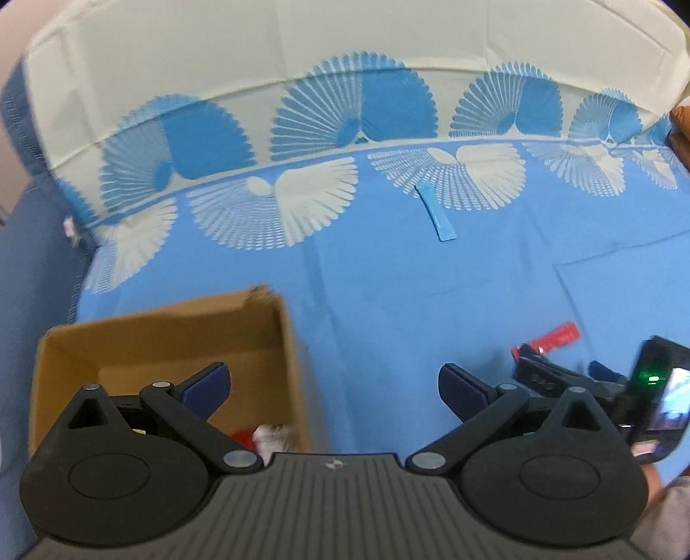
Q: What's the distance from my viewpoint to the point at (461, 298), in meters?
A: around 0.355 meters
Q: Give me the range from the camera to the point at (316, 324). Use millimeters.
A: around 357 millimeters
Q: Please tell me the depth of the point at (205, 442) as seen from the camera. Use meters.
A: around 0.064 meters
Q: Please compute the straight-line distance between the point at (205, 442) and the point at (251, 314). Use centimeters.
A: around 19.1 centimeters
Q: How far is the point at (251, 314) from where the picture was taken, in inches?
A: around 9.9 inches
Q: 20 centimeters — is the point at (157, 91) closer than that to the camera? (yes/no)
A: no
